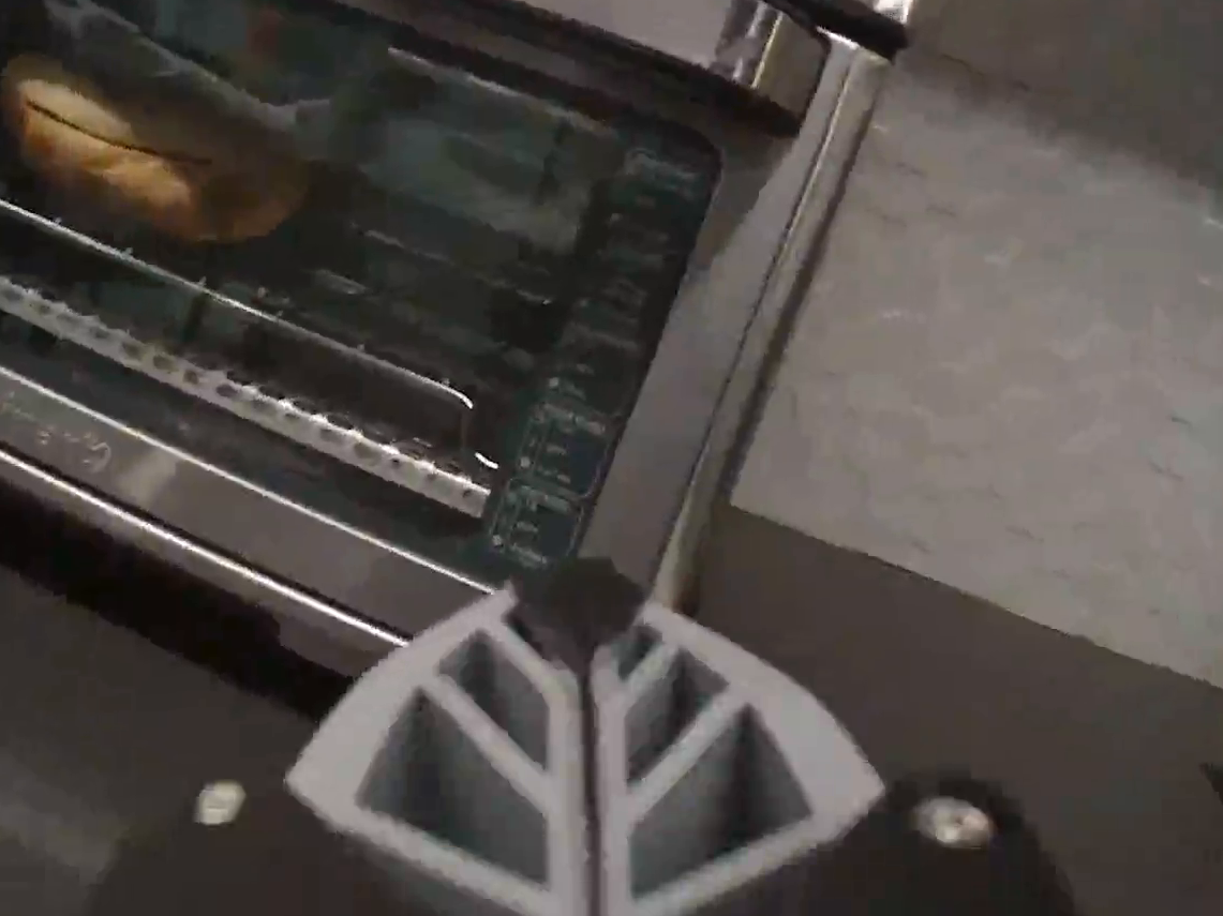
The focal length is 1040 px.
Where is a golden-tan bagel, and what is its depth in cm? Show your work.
Position in the image: (169, 167)
Edge pixels: (128, 219), (164, 99)
Size in pixels = √((164 - 128)² + (219 - 99)²) = 125 px
Physical size ≈ 3.6 cm
Depth = focal length · physical size / size in pixels = 1040 · 3.6 / 125 = 30.0 cm
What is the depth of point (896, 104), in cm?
61.0
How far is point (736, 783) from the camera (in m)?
0.087
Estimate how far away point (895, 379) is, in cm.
63.2
